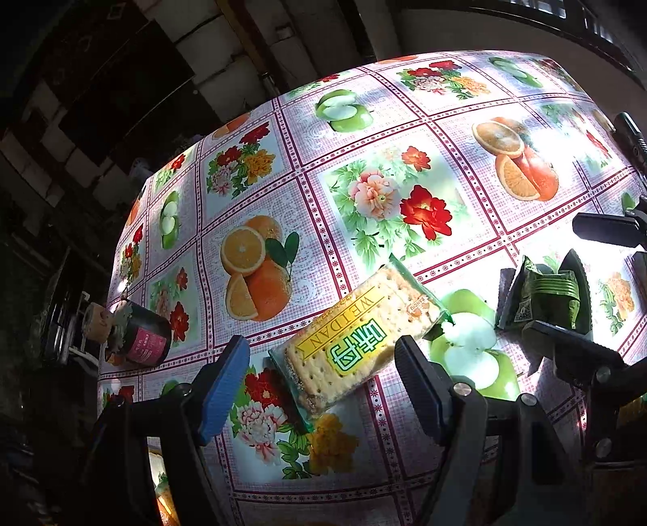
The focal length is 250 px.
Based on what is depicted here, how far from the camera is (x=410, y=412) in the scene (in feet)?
0.390

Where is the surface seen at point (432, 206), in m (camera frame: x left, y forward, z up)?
(-0.079, 0.164, 0.048)

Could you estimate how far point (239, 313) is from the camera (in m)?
0.195

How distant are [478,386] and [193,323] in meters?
0.236

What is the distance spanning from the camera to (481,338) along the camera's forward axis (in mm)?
122

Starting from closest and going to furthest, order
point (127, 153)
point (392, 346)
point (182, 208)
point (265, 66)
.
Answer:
point (392, 346)
point (182, 208)
point (265, 66)
point (127, 153)

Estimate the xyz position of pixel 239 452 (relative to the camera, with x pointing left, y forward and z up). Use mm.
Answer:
(61, 139, -131)

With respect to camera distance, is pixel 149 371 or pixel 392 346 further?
pixel 149 371

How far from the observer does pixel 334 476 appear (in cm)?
11.4

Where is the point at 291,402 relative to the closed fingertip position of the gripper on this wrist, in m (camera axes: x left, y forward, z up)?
(0.020, 0.017, -0.051)

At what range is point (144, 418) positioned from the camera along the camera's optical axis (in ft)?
0.186

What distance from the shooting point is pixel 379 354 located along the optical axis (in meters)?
0.125

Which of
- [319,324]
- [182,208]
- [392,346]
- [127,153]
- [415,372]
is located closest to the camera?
[415,372]

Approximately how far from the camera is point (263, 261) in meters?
0.201

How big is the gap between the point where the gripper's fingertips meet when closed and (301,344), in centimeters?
1.9

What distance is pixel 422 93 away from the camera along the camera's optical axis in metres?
0.188

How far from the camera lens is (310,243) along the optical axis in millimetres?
190

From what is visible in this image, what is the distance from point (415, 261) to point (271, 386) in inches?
5.15

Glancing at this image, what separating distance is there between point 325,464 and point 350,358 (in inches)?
2.86

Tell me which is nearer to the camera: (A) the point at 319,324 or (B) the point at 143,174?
(A) the point at 319,324

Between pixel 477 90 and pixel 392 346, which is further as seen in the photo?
pixel 477 90

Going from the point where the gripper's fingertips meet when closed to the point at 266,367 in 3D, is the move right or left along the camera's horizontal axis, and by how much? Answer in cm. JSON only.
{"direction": "left", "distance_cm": 4.0}

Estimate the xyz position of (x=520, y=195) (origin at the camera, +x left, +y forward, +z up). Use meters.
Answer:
(-0.153, 0.140, 0.060)

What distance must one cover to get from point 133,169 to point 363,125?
2.331 m

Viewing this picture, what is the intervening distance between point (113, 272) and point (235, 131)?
0.338 meters

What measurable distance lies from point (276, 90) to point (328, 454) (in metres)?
2.047

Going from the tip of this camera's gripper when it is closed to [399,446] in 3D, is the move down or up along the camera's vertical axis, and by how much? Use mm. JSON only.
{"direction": "down", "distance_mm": 64}
